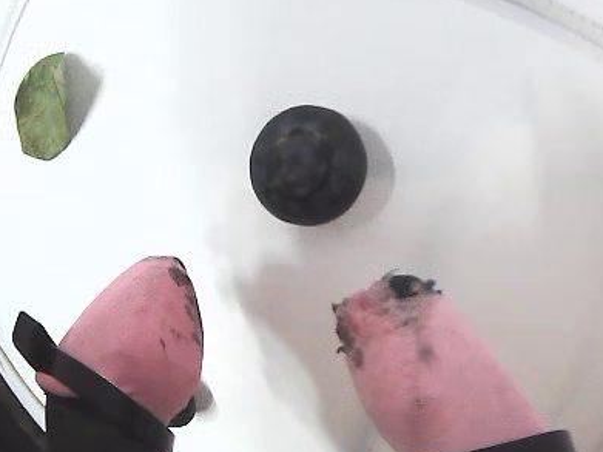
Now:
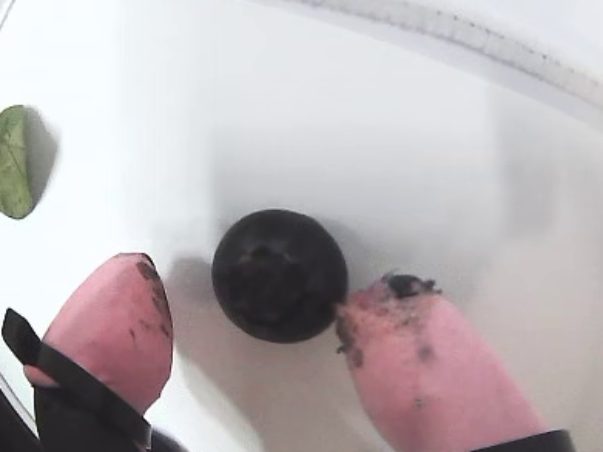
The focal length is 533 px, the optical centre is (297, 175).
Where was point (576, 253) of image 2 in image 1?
[574, 195]
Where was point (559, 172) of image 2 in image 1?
[559, 119]
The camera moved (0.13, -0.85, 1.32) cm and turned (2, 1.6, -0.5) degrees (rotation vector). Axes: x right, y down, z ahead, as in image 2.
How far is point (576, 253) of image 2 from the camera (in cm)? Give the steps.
Same point in image 1: (574, 195)
Lens distortion: small
With the camera's turn undone = (574, 195) rotated by (-2, -1.6, 0.5) degrees = (556, 216)
Shift in y = 216 − 253 = -37 px
Pixels from centre = 216 − 175 = 41 px
Depth = (focal length × move down − pixels from centre × move ahead) ÷ shift = (533 × (-0.85) − 41 × 1.32) ÷ (-37) = (-453.05 − 54.12) ÷ (-37) = -507.17 ÷ (-37) = 13.7 cm
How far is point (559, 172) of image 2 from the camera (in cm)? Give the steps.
Same point in image 1: (559, 119)
Lens distortion: small
With the camera's turn undone = (559, 119) rotated by (-2, -1.6, 0.5) degrees = (540, 141)
Shift in y = 141 − 172 = -31 px
Pixels from centre = 141 − 175 = -34 px
Depth = (focal length × move down − pixels from centre × move ahead) ÷ shift = (533 × (-0.85) − (-34) × 1.32) ÷ (-31) = (-453.05 − (-44.88)) ÷ (-31) = -408.17 ÷ (-31) = 13.2 cm
